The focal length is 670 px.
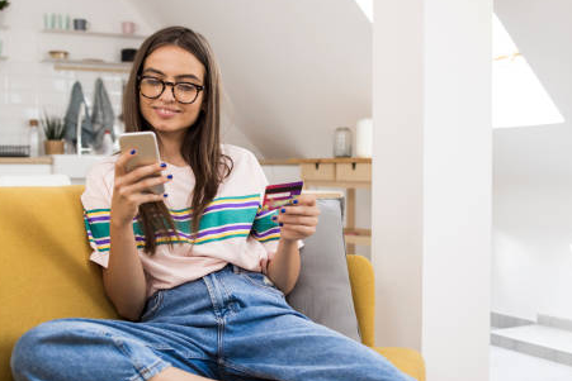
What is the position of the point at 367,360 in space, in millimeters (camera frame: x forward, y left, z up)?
(1272, -154, -324)

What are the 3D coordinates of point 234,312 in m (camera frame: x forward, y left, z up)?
(1.40, 0.11, -0.26)

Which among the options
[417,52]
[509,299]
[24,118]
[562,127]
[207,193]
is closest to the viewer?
[207,193]

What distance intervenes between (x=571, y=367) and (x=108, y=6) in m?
4.30

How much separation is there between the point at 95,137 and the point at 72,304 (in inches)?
160

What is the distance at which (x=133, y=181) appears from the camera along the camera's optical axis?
50.3 inches

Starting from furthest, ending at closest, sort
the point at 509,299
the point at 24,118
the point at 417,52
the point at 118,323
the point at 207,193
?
the point at 24,118 > the point at 509,299 > the point at 417,52 > the point at 207,193 > the point at 118,323

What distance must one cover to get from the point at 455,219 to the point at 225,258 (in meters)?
0.76

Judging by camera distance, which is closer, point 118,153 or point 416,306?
point 118,153

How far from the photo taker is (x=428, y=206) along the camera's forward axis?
187cm

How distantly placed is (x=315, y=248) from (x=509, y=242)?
7.90 ft

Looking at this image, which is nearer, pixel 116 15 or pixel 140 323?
pixel 140 323

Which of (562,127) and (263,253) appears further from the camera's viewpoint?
(562,127)

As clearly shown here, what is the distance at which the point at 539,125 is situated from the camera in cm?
330

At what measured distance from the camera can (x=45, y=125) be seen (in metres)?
5.21

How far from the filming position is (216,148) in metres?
1.65

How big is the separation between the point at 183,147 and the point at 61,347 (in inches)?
26.9

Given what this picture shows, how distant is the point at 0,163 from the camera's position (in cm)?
432

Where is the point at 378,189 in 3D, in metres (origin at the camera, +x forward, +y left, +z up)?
(2.02, -0.28, 0.00)

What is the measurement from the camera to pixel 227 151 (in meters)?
1.74

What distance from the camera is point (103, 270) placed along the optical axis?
1522mm

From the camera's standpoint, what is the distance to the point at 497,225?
3.90 metres

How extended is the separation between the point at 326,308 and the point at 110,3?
446cm
